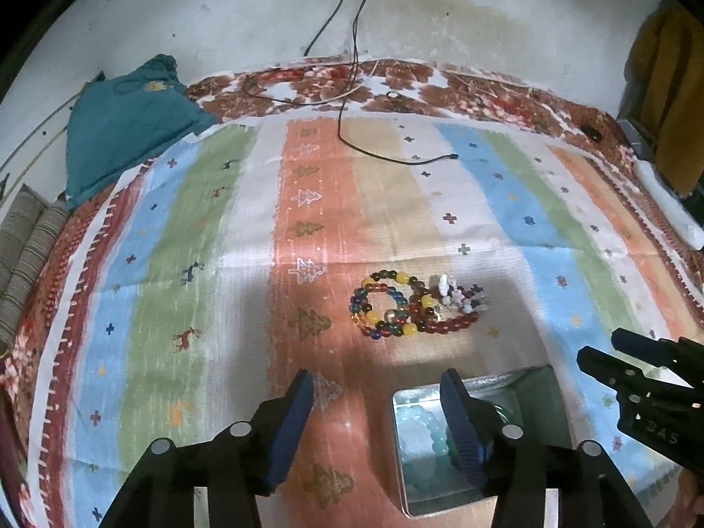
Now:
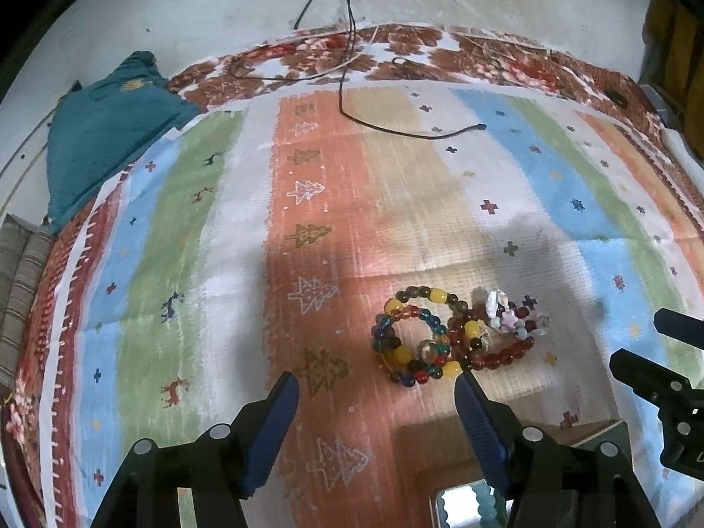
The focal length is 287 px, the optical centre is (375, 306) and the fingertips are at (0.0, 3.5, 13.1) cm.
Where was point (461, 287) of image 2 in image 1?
[421, 274]
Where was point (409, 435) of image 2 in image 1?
[374, 374]
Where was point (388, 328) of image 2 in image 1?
[363, 298]
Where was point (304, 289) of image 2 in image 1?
[301, 267]
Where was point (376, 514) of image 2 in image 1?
[346, 438]
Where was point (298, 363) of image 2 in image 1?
[293, 317]
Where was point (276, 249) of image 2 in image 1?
[281, 237]
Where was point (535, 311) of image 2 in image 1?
[480, 294]
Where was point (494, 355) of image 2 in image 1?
[444, 322]
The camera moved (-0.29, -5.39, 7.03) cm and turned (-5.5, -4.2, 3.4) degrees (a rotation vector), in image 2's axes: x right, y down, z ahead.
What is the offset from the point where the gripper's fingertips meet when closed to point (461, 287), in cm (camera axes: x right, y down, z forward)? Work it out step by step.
Same point in image 1: (421, 274)
Lens distortion: small
With the camera's turn undone = (421, 274) rotated by (5.5, 4.2, -3.4) degrees = (441, 242)
Disparity in y = 242 − 287 = -45 px
Pixels from centre = 242 − 306 = -64 px
Depth = (focal length × move down − pixels from centre × move ahead) ÷ disparity = (287 × (-5.39) − (-64) × 7.03) ÷ (-45) = (-1546.93 − (-449.92)) ÷ (-45) = -1097.01 ÷ (-45) = 24.4 cm
Right of the camera ≈ 7.5 cm
Down from the camera ≈ -1.6 cm
Offset = (right, down, depth) − fingertips = (7.5, -1.6, 24.4) − (0.0, 3.5, 13.1) = (7.5, -5.1, 11.3) cm
Would closing now pinch that exact spot? no
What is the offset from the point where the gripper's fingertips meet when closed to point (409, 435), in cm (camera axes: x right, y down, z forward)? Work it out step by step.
Same point in image 1: (374, 374)
Lens distortion: too large to triangulate
Estimated depth ≈ 18.7 cm
Right of the camera ≈ 2.4 cm
Down from the camera ≈ 9.1 cm
Offset = (right, down, depth) − fingertips = (2.4, 9.1, 18.7) − (0.0, 3.5, 13.1) = (2.4, 5.6, 5.6) cm
Would closing now pinch that exact spot? no
